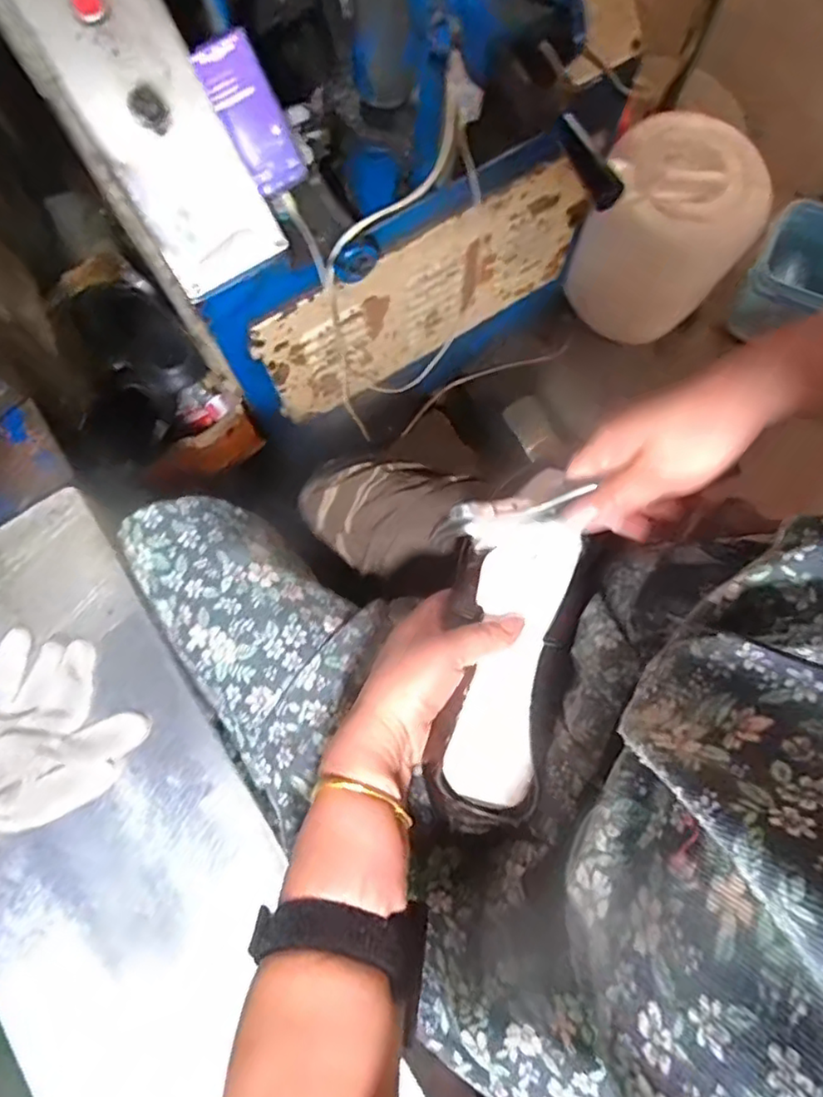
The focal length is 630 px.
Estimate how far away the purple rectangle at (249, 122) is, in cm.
72.8
